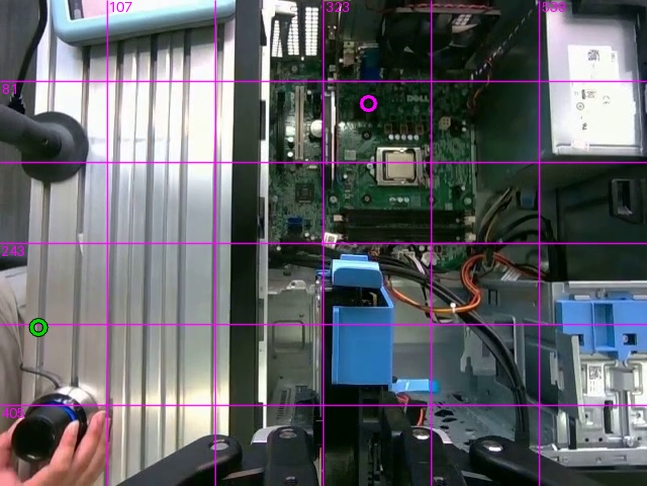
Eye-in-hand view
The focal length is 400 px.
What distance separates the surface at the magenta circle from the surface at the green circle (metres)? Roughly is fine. 0.46
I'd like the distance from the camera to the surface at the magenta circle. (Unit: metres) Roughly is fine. 0.47
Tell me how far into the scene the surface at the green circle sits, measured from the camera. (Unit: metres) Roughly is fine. 0.45
